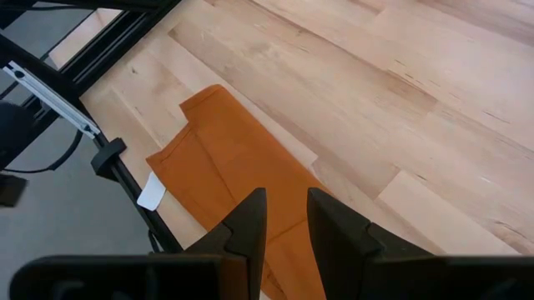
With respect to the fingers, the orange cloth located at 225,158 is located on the left.
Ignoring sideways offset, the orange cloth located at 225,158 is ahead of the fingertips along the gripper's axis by 23.4 centimetres.
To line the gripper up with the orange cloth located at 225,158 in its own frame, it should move 6.4 centimetres left and 7.8 centimetres down.
